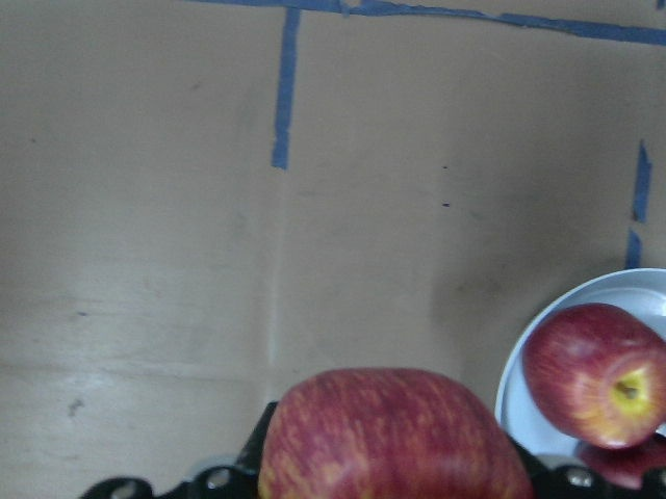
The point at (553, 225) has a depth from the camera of 31.4 centimetres.
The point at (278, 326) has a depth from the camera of 31.2 centimetres.
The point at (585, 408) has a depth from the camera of 24.9 centimetres.
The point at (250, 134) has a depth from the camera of 30.2 centimetres.
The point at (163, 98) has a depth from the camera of 29.8 centimetres.
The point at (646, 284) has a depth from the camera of 30.4 centimetres.
